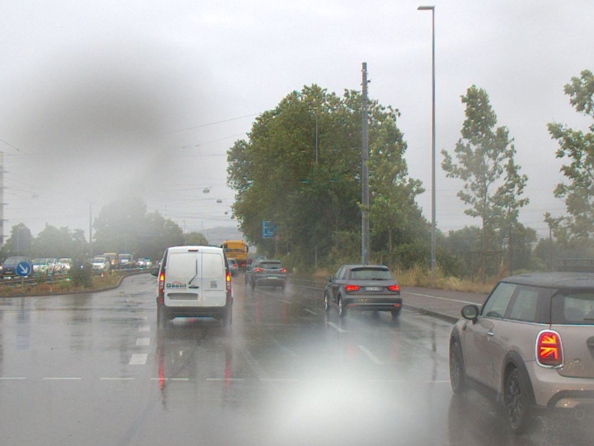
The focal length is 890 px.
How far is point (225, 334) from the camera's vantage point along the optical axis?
1816 centimetres

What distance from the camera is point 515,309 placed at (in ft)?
24.9

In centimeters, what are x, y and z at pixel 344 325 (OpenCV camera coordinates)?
(111, 230, 2084)

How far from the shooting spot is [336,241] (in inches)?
2510

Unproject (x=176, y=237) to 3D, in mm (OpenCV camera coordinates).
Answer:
(-2678, 313, 19707)

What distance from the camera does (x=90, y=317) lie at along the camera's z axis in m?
34.7

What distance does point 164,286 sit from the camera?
19513mm

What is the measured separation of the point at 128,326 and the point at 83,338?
19704mm

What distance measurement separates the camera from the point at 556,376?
291 inches

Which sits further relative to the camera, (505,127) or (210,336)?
(505,127)

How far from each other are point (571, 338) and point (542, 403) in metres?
0.58

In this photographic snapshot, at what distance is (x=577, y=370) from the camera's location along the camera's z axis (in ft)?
24.1

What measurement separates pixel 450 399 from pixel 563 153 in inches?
712

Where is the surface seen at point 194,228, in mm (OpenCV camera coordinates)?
(-2267, 120, 19647)

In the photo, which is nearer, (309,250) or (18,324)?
(18,324)

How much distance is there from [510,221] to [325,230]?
27576 millimetres

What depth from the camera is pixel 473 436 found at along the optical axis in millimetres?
7609

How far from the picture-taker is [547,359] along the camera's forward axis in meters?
7.53

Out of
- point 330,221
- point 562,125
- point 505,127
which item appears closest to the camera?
point 562,125

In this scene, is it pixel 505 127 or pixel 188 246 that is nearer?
pixel 188 246

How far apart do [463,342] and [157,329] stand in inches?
407

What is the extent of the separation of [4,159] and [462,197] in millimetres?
18384

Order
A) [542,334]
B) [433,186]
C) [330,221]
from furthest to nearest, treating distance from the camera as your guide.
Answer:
1. [330,221]
2. [433,186]
3. [542,334]
